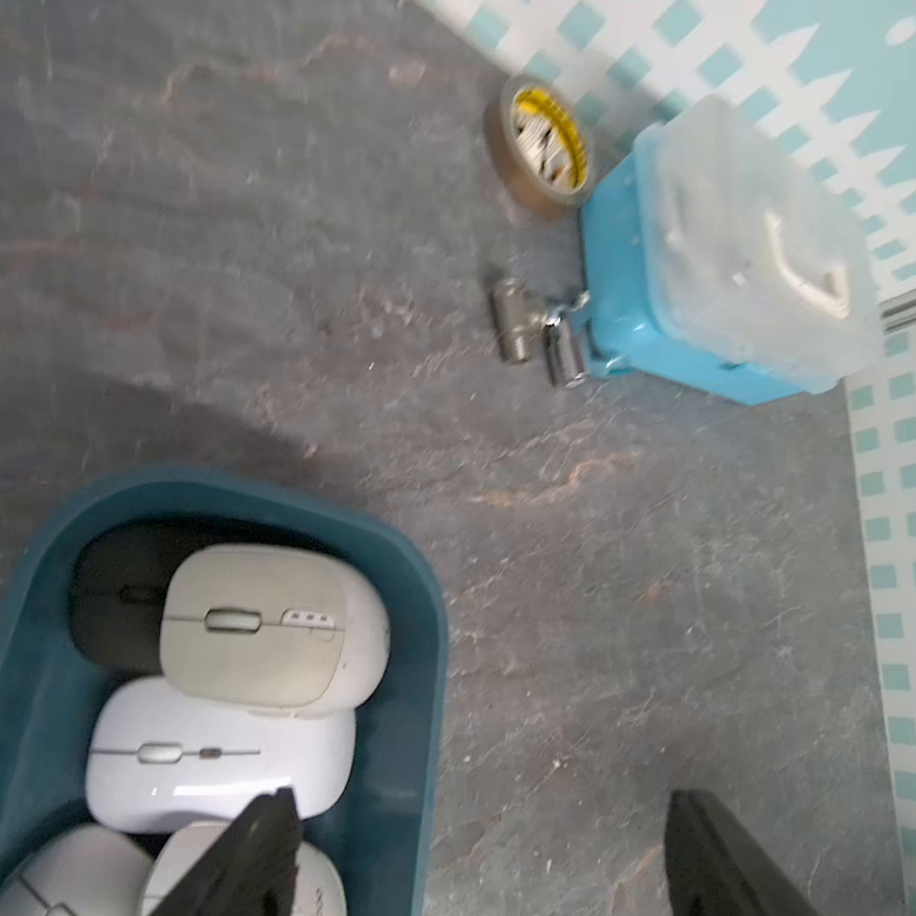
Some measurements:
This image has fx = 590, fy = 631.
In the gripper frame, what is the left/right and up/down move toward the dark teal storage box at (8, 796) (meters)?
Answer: left 0.174 meters, down 0.104 meters
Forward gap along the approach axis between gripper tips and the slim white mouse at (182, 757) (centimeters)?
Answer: 10.5 centimeters
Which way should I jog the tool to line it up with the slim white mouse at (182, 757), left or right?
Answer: left
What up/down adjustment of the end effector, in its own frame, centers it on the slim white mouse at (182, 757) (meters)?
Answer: down 0.106 meters
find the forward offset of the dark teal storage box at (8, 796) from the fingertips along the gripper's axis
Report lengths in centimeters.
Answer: 8.6 centimeters
